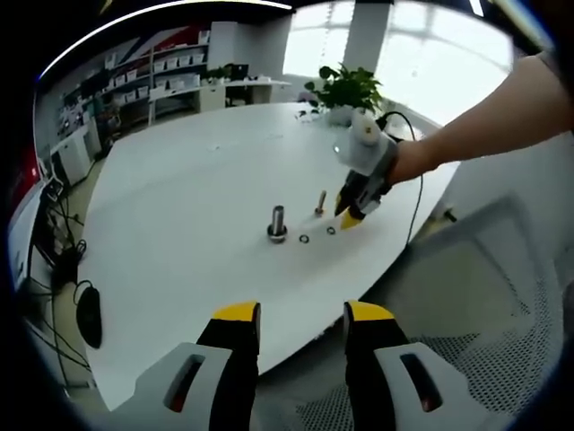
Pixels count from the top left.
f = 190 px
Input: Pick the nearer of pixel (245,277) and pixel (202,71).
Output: Pixel (245,277) is nearer.
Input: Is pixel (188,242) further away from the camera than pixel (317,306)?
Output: Yes
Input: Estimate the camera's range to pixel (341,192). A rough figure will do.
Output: That's 0.35 m.
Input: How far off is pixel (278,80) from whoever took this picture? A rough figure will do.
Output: Pixel (278,80) sits about 3.56 m away.
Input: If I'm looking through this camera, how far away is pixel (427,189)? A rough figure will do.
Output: Roughly 0.58 m from the viewpoint.
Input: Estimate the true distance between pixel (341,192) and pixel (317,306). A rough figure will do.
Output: Approximately 0.21 m.
